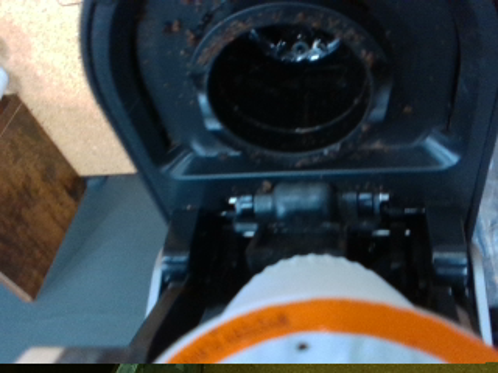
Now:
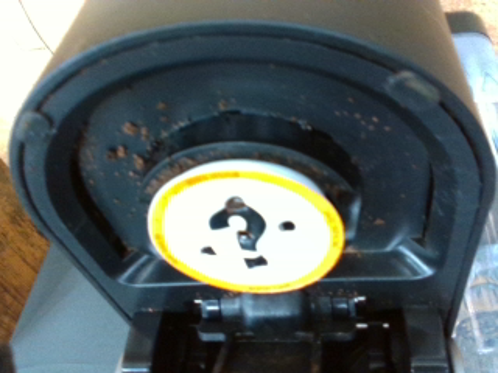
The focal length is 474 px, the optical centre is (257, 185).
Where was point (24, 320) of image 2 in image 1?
[51, 274]
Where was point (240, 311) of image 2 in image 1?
[272, 207]
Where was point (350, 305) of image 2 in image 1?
[375, 202]
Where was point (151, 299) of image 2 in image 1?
[191, 194]
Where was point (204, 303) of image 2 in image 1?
[238, 202]
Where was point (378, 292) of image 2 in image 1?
[403, 187]
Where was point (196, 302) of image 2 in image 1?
[231, 202]
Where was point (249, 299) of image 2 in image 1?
[283, 193]
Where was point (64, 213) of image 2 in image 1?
[121, 88]
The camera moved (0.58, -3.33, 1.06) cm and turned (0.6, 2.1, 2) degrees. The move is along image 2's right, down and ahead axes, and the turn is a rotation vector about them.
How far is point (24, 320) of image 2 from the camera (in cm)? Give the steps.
In image 1: (51, 274)
Lens distortion: small
With the camera's turn undone = (51, 274) rotated by (-0.6, -2.1, -2) degrees = (33, 288)
Shift in y = 288 - 320 = -32 px
Pixels from centre = 288 - 185 = 103 px
Depth = (focal length × move down - pixels from centre × move ahead) / shift = (474 × (-3.33) - 103 × 1.06) / (-32) = (-1578.42 - 109.18) / (-32) = -1687.6 / (-32) = 52.7 cm
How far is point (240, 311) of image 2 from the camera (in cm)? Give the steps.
In image 1: (272, 207)
Lens distortion: small
With the camera's turn undone = (272, 207) rotated by (-0.6, -2.1, -2) degrees = (255, 212)
Shift in y = 212 - 311 = -99 px
Pixels from centre = 212 - 185 = 27 px
Depth = (focal length × move down - pixels from centre × move ahead) / shift = (474 × (-3.33) - 27 × 1.06) / (-99) = (-1578.42 - 28.62) / (-99) = -1607.04 / (-99) = 16.2 cm
